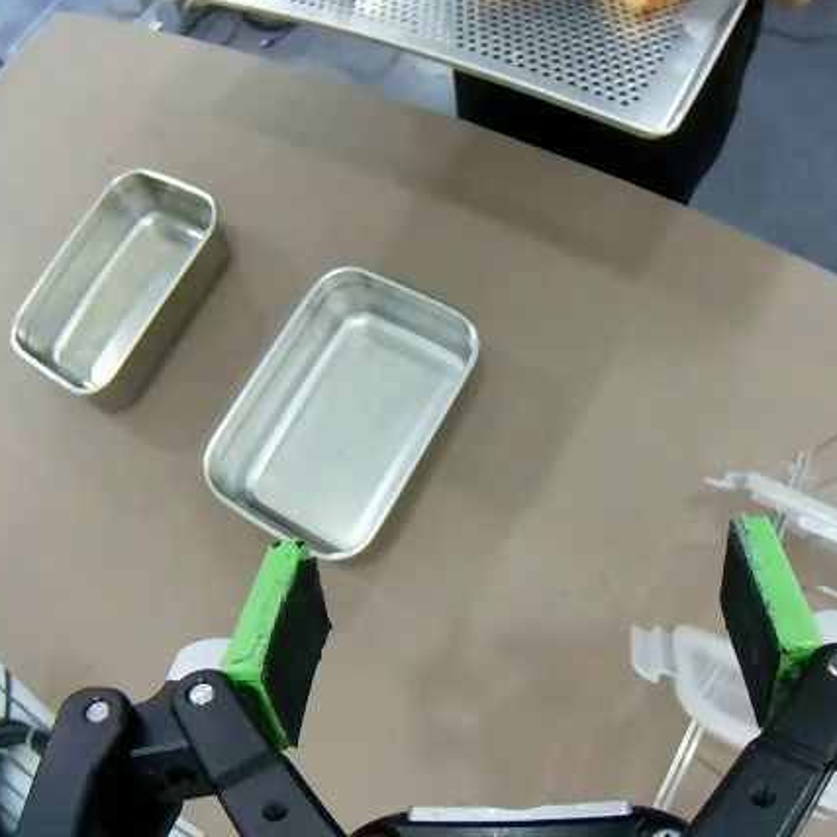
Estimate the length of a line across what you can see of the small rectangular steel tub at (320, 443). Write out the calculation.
Real size ~ 12.6 cm
Opposite edges: (262, 363), (419, 454)
Size in the image = sqrt((419 - 262)**2 + (454 - 363)**2) = 181 px
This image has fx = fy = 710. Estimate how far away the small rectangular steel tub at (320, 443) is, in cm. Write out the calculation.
Depth = focal length * real size / size in the image = 710 * 12.6 / 181 = 49.4 cm
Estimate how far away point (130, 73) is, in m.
0.648
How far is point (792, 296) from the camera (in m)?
0.535
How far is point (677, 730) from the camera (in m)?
0.421
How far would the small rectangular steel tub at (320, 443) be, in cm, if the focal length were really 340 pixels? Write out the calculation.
Depth = focal length * real size / size in the image = 340 * 12.6 / 181 = 23.7 cm
